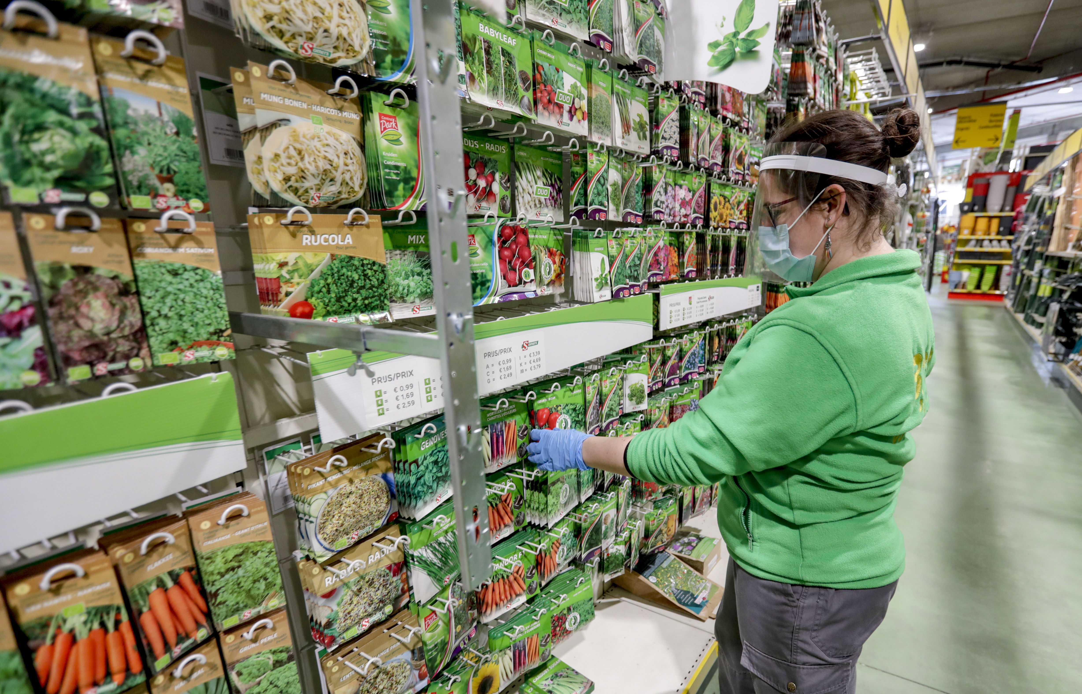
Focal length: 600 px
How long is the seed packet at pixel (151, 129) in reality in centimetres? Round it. roughly 19 cm
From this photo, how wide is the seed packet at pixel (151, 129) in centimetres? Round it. roughly 9 cm
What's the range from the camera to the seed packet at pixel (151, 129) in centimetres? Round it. roughly 64 cm
